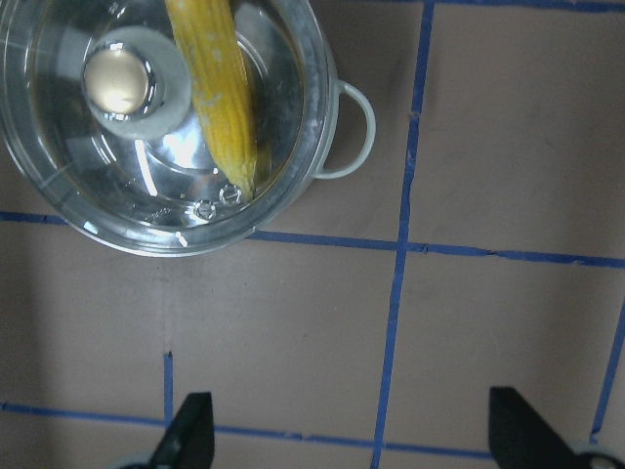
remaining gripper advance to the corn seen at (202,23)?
The corn seen at (202,23): 7.6 inches.
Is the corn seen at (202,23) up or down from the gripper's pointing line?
The gripper should go up.
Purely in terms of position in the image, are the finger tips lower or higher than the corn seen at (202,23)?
The finger tips are lower in the image.
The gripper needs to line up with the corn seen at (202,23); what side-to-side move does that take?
Looks like 3.8 inches to the left.
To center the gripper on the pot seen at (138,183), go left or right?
Pretty sure it's left.
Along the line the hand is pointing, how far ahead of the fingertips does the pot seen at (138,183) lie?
9.4 inches.
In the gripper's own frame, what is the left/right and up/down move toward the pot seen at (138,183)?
It's 6.5 inches to the left and 3.2 inches up.
